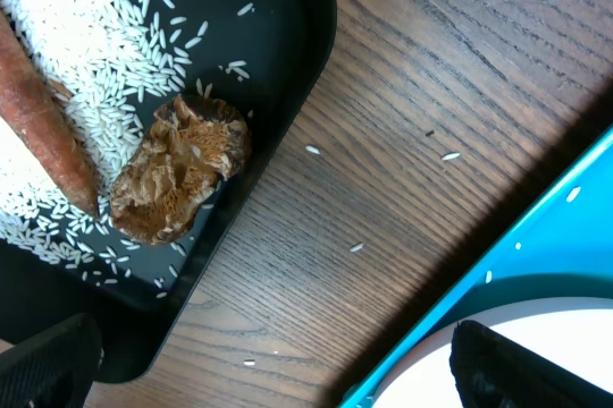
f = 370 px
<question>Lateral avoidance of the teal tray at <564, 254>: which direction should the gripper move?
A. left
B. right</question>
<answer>A</answer>
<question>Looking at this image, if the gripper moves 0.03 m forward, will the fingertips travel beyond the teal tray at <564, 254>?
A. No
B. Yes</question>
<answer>A</answer>
